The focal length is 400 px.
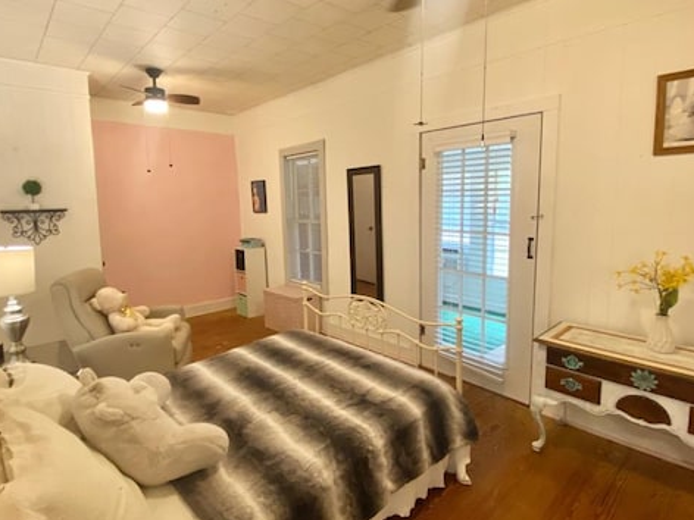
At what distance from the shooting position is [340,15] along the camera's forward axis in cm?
253

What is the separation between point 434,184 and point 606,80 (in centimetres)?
120

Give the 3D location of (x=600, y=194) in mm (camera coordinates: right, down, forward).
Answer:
(1452, -384, 2401)

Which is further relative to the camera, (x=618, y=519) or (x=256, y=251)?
(x=256, y=251)

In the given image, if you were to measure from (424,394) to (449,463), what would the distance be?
18.9 inches

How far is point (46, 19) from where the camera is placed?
2.34 meters

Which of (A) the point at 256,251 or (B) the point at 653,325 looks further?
(A) the point at 256,251

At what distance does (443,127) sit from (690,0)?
140 cm

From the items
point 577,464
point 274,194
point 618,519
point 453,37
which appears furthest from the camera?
point 274,194

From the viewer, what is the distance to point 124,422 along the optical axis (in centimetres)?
126

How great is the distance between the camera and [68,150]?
327 centimetres

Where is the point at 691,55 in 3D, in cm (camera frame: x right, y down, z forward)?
(169, -102, 206)

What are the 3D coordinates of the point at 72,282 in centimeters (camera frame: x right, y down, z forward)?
(-195, 16, 273)

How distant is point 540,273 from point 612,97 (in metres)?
1.08

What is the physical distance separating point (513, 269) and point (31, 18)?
3.46 m

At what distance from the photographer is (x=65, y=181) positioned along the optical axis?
3.27 metres

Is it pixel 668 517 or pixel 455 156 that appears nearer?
pixel 668 517

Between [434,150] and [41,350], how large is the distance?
3.63 metres

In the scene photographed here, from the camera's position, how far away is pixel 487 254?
2897mm

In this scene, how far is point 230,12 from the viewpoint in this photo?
7.84ft

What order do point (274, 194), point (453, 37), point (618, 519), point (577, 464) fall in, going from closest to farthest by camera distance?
1. point (618, 519)
2. point (577, 464)
3. point (453, 37)
4. point (274, 194)

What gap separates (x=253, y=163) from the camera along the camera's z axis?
4.96 m

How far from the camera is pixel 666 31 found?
82.9 inches
